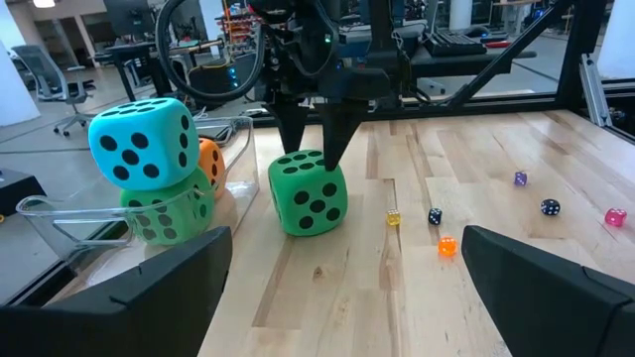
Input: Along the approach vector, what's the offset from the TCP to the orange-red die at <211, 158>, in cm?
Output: 34.9 cm forward.
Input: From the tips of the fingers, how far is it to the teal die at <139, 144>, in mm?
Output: About 278 mm straight-line.
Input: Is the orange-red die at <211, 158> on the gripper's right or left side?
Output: My answer: left.
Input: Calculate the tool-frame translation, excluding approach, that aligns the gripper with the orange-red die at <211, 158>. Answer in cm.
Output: Move the gripper 16.8 cm left and 7.0 cm down.
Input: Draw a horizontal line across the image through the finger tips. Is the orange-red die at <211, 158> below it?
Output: No.
